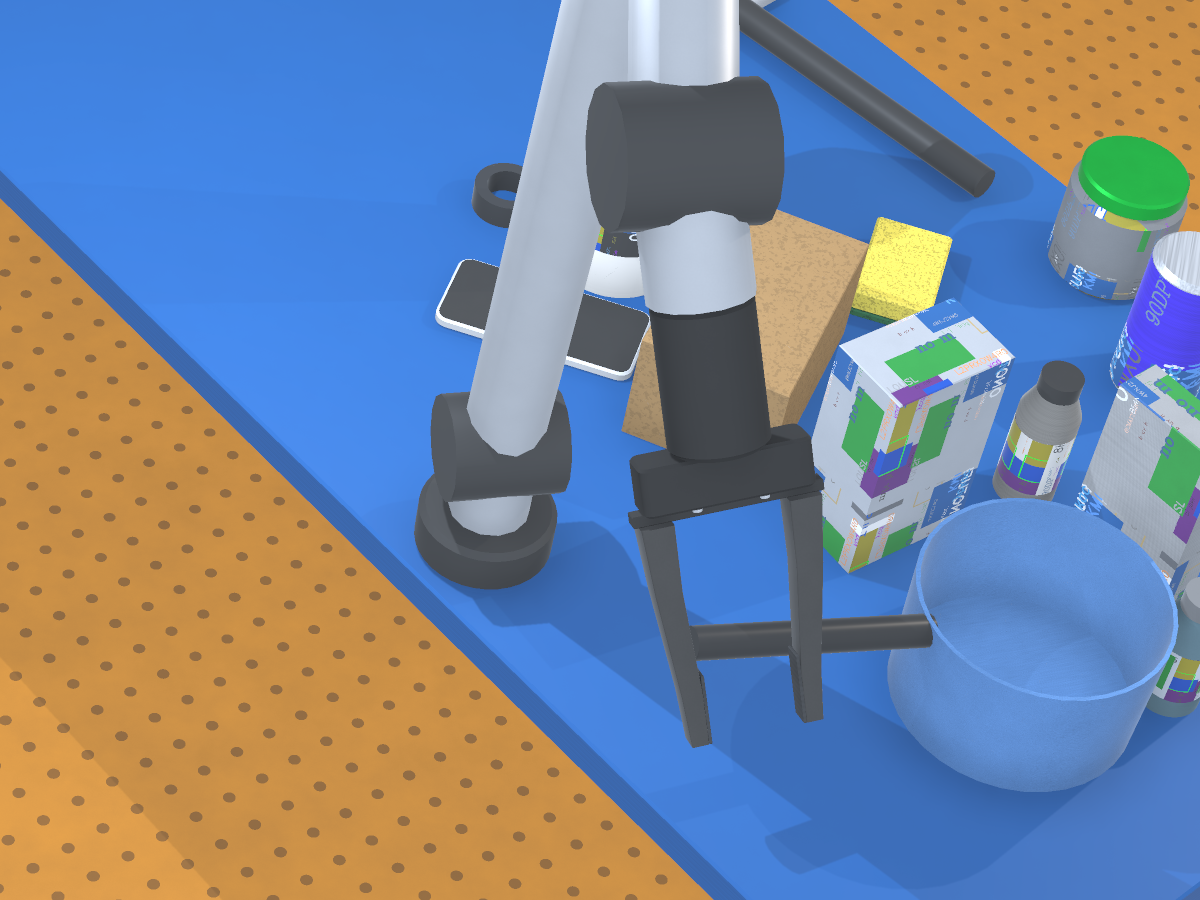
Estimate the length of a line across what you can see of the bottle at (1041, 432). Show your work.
Physical size ≈ 4.3 cm
Opposite edges: (1012, 422), (1072, 443)
Size in pixels = √((1072 − 1012)² + (443 − 422)²) = 64 px
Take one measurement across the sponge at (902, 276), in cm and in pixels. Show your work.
Physical size ≈ 5.7 cm
Opposite edges: (863, 265), (938, 286)
Size in pixels = √((938 − 863)² + (286 − 265)²) = 78 px
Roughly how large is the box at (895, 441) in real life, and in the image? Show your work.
Physical size ≈ 19.2 cm
Opposite edges: (851, 571), (944, 301)
Size in pixels = √((944 − 851)² + (571 − 301)²) = 286 px
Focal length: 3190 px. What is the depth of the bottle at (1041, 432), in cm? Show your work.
Distance from the camera = focal length × physical size ÷ size in pixels = 3190 × 4.3 ÷ 64 = 214.3 cm
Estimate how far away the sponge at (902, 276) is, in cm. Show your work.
Distance from the camera = focal length × physical size ÷ size in pixels = 3190 × 5.7 ÷ 78 = 233.1 cm
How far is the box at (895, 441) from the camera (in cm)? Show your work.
Distance from the camera = focal length × physical size ÷ size in pixels = 3190 × 19.2 ÷ 286 = 214.2 cm
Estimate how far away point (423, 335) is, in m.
2.235
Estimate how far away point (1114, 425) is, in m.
2.083
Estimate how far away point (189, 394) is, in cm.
300.6
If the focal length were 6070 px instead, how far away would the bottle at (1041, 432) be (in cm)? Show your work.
Distance from the camera = focal length × physical size ÷ size in pixels = 6070 × 4.3 ÷ 64 = 407.8 cm
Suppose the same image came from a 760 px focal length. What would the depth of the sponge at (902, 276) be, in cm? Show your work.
Distance from the camera = focal length × physical size ÷ size in pixels = 760 × 5.7 ÷ 78 = 55.5 cm
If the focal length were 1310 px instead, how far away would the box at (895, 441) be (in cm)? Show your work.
Distance from the camera = focal length × physical size ÷ size in pixels = 1310 × 19.2 ÷ 286 = 87.9 cm
